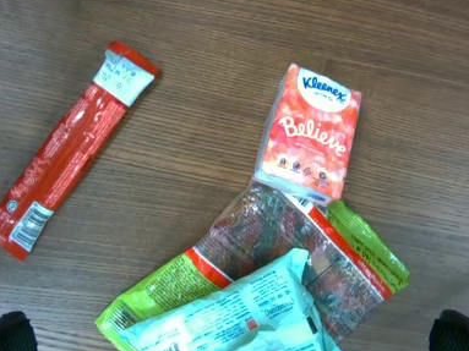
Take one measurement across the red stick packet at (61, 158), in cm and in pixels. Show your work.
Actual span ≈ 15.2 cm
Edge pixels: (0, 246), (138, 52)
Apparent span = √((138 - 0)² + (246 - 52)²) = 238 px
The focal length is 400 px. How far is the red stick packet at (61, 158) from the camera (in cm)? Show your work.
Distance from the camera = focal length × actual span / apparent span = 400 × 15.2 / 238 = 25.5 cm
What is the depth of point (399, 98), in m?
0.280
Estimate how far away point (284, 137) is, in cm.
23.1
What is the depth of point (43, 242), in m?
0.262
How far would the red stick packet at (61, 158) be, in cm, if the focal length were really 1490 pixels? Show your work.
Distance from the camera = focal length × actual span / apparent span = 1490 × 15.2 / 238 = 95.2 cm
